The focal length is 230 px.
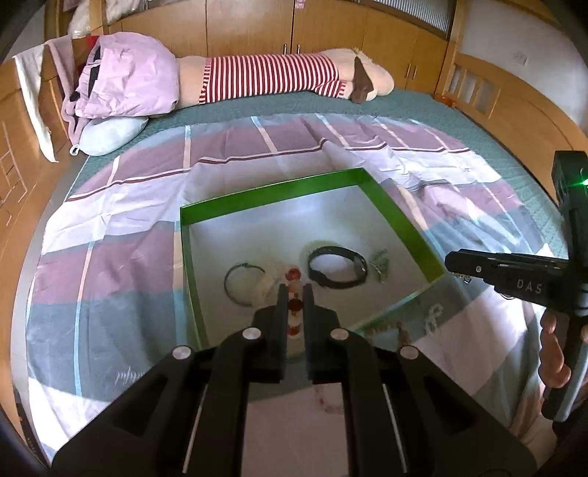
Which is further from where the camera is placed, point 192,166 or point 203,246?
point 192,166

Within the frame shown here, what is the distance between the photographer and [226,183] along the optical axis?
0.400 m

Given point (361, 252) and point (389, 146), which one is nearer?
point (361, 252)

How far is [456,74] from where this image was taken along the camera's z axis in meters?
0.914

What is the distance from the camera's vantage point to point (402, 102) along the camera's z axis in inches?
33.20

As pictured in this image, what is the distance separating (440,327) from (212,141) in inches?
23.04

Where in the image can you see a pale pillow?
(110, 133)

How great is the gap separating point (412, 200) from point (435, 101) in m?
1.207

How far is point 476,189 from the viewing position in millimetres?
461

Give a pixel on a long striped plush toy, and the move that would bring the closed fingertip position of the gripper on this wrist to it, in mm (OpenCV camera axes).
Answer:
(279, 75), offset (-54, -618, 553)

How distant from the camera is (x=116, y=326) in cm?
21.6

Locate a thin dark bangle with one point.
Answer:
(243, 281)

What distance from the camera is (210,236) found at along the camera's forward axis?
0.312 meters

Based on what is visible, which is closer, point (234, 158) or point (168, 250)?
point (168, 250)

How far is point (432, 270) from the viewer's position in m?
0.242

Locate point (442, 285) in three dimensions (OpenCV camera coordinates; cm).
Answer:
(23.1, 8.1, 29.0)

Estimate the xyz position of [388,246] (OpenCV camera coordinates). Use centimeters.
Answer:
(14.1, 1.9, 31.7)

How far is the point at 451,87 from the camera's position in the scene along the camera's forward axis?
39.67 inches

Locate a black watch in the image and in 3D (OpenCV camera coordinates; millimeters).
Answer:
[336, 265], at (59, 44, 304)

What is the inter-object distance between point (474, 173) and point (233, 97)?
33.34 inches

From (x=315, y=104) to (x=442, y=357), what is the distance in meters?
0.772

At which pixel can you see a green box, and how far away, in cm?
(400,217), 28.2 cm
